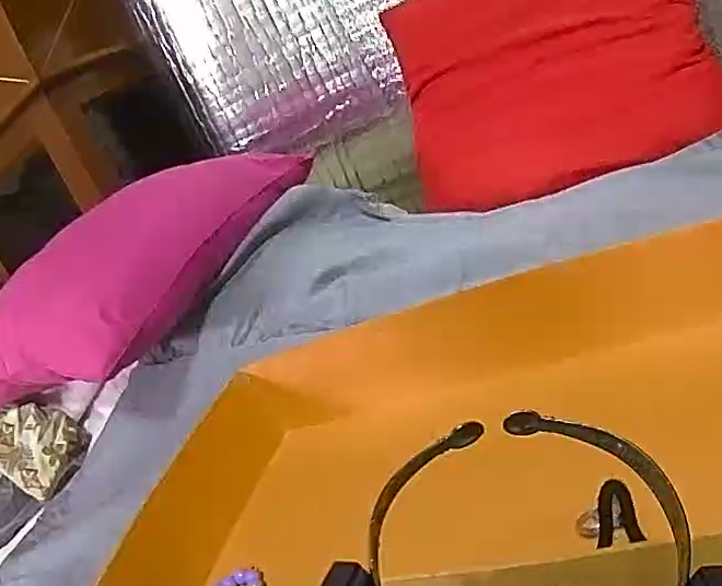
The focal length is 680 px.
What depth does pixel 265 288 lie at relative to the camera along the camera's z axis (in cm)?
68.0

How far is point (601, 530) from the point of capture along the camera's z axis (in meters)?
0.231

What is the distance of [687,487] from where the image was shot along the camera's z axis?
0.240 m

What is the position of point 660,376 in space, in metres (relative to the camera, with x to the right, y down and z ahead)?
(0.149, 0.040, 0.312)

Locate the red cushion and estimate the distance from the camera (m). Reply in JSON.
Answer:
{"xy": [566, 57], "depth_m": 0.754}

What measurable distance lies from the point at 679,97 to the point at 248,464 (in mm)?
592

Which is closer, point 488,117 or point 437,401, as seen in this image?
point 437,401

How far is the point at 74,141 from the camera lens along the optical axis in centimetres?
98.5

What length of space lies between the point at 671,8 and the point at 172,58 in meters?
0.798

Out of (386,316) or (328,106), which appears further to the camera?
(328,106)

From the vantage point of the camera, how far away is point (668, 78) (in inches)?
26.88

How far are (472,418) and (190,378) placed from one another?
1.237 ft

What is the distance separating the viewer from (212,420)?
42.8 centimetres

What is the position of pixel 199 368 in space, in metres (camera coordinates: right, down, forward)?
(-0.164, 0.071, 0.663)

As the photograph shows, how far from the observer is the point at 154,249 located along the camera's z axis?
2.154 ft

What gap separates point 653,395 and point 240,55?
943 millimetres

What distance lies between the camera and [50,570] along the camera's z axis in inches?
19.79

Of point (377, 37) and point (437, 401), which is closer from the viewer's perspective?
point (437, 401)

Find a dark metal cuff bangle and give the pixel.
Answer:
(530,560)
